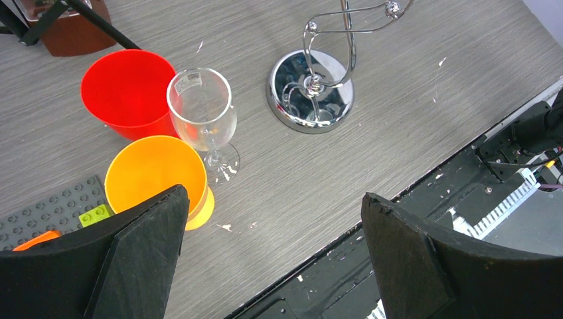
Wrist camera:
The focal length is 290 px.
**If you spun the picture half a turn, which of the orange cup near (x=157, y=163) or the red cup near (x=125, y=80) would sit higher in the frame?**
The orange cup.

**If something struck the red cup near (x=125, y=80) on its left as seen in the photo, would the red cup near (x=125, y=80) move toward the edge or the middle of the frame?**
The middle.

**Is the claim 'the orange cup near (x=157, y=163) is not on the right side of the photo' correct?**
Yes.

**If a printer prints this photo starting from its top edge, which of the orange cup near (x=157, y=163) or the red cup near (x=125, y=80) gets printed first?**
The red cup.

